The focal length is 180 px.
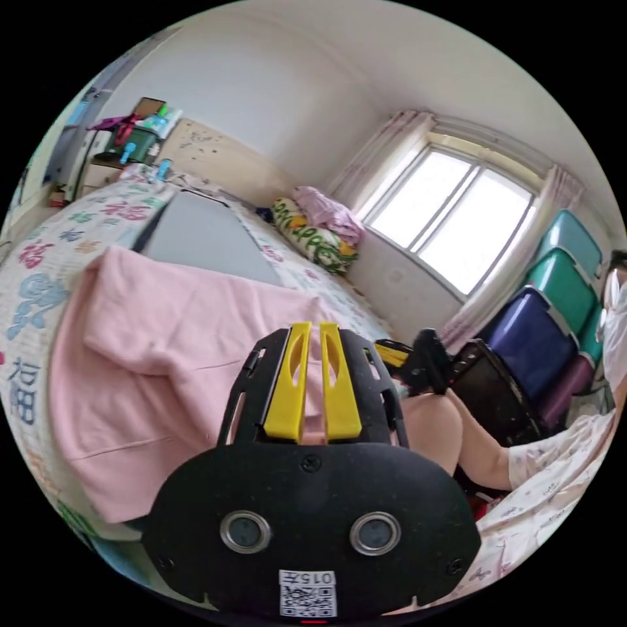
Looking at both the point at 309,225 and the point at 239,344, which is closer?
the point at 239,344

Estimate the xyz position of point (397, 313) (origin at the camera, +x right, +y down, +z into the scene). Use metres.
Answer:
(0.748, -0.058, 1.587)

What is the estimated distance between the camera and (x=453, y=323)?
1.11 metres

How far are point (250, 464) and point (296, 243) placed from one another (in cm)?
170.1

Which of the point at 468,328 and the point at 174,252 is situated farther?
the point at 468,328

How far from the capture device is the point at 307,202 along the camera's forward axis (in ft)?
5.28

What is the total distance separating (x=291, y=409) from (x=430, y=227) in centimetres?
225.3

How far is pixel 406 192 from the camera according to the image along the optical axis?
1855 mm

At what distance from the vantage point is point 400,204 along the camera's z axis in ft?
6.24

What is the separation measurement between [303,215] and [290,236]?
280mm

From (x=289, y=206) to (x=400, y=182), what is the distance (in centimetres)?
152.1

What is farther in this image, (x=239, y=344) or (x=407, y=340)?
(x=407, y=340)

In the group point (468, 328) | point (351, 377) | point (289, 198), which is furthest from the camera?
point (289, 198)

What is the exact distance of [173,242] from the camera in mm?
443

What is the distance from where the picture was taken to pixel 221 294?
15.92 inches

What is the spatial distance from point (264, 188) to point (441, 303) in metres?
2.32

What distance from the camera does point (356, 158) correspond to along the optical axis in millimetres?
1878

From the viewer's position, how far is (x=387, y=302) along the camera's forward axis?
165.6 centimetres

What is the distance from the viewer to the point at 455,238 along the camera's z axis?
1.45 metres

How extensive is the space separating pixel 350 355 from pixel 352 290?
1685mm

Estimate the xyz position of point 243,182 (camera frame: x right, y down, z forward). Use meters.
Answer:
(-0.847, -1.609, 1.704)

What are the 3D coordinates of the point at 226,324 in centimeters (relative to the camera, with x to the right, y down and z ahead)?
(-18.7, 1.0, 35.7)

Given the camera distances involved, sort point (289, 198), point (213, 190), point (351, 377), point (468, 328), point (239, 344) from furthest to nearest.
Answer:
1. point (289, 198)
2. point (213, 190)
3. point (468, 328)
4. point (239, 344)
5. point (351, 377)
